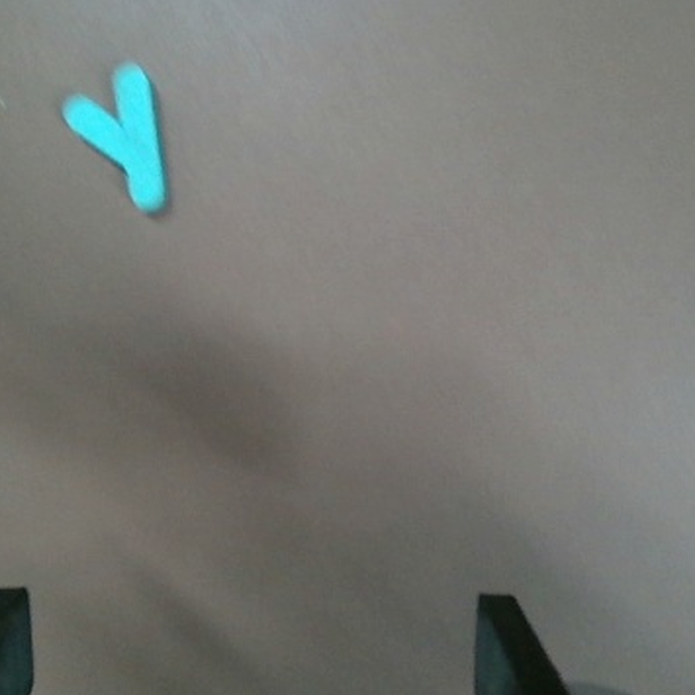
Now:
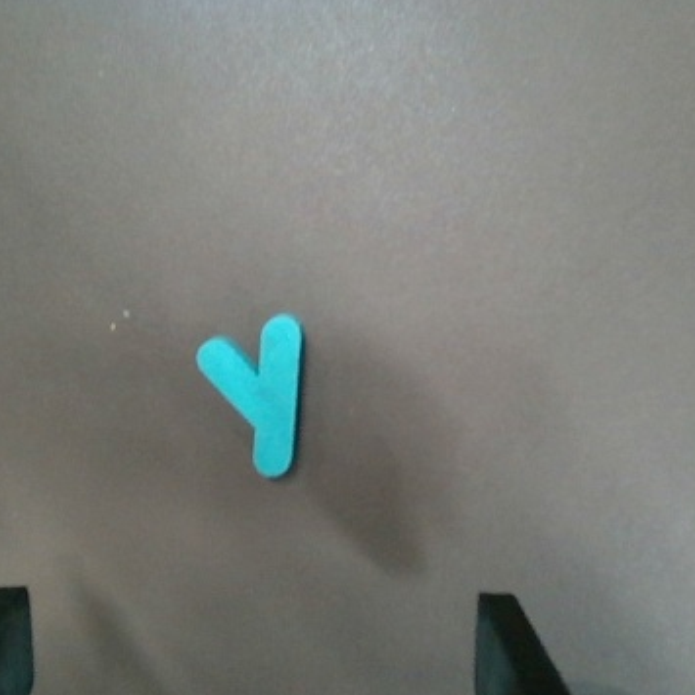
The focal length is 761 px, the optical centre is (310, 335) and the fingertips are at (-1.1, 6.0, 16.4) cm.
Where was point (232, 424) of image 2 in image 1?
[106, 169]
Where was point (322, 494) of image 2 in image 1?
[197, 221]
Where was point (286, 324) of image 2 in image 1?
[133, 69]
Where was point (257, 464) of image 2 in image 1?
[135, 201]
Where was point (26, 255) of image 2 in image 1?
out of view
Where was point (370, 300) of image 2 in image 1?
[203, 39]
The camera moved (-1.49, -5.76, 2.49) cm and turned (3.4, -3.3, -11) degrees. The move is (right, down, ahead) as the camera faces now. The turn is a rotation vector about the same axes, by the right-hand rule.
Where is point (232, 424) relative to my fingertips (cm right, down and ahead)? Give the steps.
Same point in image 1: (106, 169)
Lens distortion: small
Without the rotation = (106, 169) rotated by (-3.4, 3.3, 11) degrees = (184, 187)
Shift in y = 187 − 424 = -237 px
Pixels from centre = 187 − 335 = -148 px
Depth = (focal length × move down − pixels from centre × move ahead) / shift = (761 × (-5.76) − (-148) × 2.49) / (-237) = (-4383.36 − (-368.52)) / (-237) = -4014.84 / (-237) = 16.9 cm
Right of the camera = (x − centre x) × depth / focal length = (232 − 310) × 16.9 / 761 = -1.7 cm
Down from the camera = (y − centre y) × depth / focal length = (424 − 335) × 16.9 / 761 = 2.0 cm
From the fingertips = (right, down, depth) − fingertips = (-1.7, 2.0, 16.9) − (-1.1, 6.0, 16.4) = (-0.6, -4.0, 0.5) cm
Between the fingers? no
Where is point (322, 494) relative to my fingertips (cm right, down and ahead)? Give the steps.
Same point in image 1: (197, 221)
Lens distortion: small
Without the rotation = (197, 221) rotated by (-3.4, 3.3, 11) degrees = (261, 252)
Shift in y = 252 − 494 = -242 px
Pixels from centre = 252 − 335 = -83 px
Depth = (focal length × move down − pixels from centre × move ahead) / shift = (761 × (-5.76) − (-83) × 2.49) / (-242) = (-4383.36 − (-206.67)) / (-242) = -4176.69 / (-242) = 17.3 cm
Right of the camera = (x − centre x) × depth / focal length = (322 − 310) × 17.3 / 761 = 0.3 cm
Down from the camera = (y − centre y) × depth / focal length = (494 − 335) × 17.3 / 761 = 3.6 cm
From the fingertips = (right, down, depth) − fingertips = (0.3, 3.6, 17.3) − (-1.1, 6.0, 16.4) = (1.4, -2.4, 0.9) cm
Between the fingers? no
